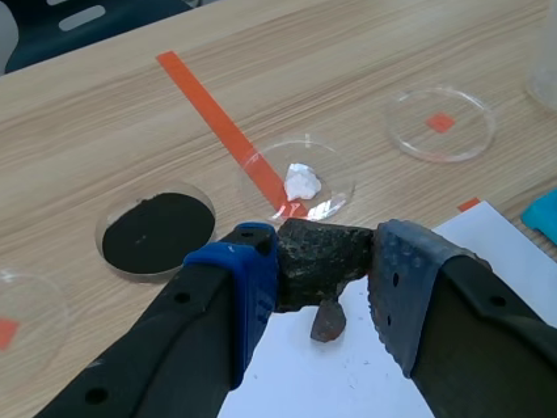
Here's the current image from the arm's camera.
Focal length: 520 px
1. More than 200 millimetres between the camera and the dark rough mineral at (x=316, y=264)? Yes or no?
No
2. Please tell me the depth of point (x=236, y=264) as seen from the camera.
110 millimetres
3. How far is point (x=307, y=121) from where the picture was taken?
451 millimetres
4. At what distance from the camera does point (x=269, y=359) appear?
307 millimetres
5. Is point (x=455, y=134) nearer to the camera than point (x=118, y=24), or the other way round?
Point (x=455, y=134)
